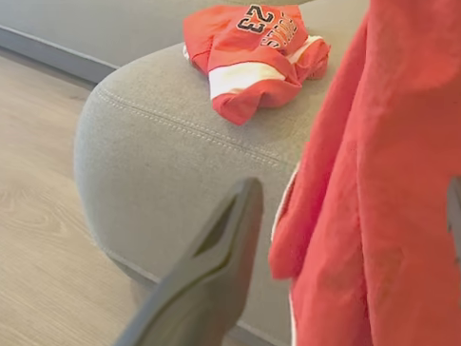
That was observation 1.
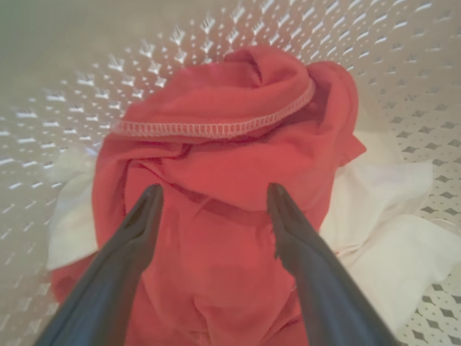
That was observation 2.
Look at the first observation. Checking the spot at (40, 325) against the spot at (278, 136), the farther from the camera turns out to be the spot at (40, 325).
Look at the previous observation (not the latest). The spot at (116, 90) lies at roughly 58.3 cm from the camera.
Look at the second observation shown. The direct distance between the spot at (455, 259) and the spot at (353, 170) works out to 8.6 cm.
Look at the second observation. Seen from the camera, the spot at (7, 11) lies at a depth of 11.8 cm.
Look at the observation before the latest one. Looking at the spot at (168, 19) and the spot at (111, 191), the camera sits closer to the spot at (111, 191).
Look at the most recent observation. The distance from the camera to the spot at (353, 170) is 21.3 cm.
